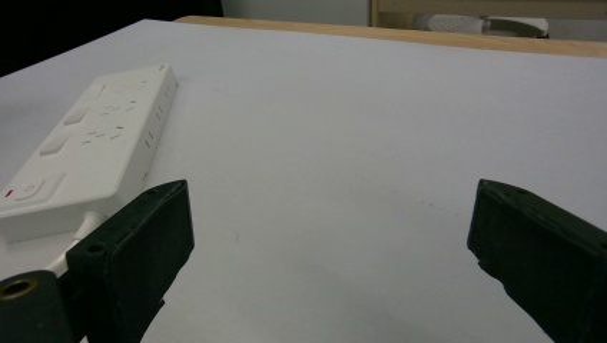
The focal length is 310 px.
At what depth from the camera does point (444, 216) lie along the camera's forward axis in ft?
0.578

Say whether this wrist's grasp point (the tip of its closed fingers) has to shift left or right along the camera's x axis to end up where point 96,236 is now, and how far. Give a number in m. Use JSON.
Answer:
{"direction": "left", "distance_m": 0.052}

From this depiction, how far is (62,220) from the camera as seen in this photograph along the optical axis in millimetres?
200

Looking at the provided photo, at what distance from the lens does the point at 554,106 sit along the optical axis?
23.8 cm

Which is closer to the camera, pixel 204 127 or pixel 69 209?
pixel 69 209

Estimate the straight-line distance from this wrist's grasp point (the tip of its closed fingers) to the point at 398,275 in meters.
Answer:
0.073

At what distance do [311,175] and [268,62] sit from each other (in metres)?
0.214

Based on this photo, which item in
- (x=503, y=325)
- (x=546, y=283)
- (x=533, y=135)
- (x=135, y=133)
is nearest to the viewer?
(x=546, y=283)

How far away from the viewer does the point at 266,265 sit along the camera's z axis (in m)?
0.169

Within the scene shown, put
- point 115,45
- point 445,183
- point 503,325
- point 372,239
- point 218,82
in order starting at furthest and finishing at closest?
point 115,45 → point 218,82 → point 445,183 → point 372,239 → point 503,325

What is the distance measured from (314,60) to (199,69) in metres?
0.145

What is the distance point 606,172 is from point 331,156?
6.53 inches

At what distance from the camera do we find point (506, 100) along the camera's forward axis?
0.252 m

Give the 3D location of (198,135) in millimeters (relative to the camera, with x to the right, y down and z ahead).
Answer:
(-93, -32, 276)

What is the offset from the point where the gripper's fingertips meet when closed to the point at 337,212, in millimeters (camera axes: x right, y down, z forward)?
(12, 18, 77)

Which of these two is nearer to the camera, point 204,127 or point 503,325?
point 503,325

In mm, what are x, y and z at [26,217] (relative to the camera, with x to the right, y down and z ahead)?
(-175, 30, 195)

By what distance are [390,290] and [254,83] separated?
260mm

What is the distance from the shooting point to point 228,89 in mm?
336

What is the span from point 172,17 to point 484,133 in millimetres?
1315

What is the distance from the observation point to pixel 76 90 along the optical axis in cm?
39.2

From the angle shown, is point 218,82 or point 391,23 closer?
point 218,82

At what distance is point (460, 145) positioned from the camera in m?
0.220

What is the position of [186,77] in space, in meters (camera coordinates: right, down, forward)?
(-0.140, -0.113, 0.375)

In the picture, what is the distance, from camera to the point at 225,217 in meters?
0.198

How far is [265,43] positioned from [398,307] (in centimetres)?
38.1

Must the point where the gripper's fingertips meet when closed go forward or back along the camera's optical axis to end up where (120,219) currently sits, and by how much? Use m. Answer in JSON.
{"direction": "back", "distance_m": 0.042}
